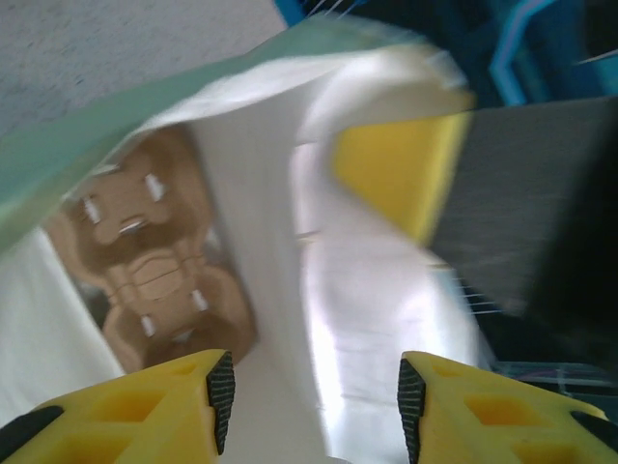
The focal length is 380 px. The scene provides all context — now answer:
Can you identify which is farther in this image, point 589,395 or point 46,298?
point 589,395

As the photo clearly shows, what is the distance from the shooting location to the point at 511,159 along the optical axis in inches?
3.52

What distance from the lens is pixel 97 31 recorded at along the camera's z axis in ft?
1.227

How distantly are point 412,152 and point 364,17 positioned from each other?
52.9cm

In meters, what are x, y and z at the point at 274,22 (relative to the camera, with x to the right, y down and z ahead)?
(-0.049, -0.299, 0.536)

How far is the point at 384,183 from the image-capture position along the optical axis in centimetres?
10.3

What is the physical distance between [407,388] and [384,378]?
51mm

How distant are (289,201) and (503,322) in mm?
640

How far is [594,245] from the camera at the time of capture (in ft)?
0.318

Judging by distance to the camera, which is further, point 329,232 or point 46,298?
point 46,298

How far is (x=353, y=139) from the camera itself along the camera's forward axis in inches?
4.34

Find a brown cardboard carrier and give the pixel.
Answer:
(145, 261)

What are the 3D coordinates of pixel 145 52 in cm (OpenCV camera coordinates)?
(-17.6, -19.2, 40.1)

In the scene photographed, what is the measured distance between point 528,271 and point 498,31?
0.466 metres

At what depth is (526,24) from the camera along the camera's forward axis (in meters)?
0.428

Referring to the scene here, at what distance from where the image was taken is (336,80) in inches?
3.97

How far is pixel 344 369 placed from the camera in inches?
5.36

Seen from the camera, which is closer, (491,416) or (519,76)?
(491,416)
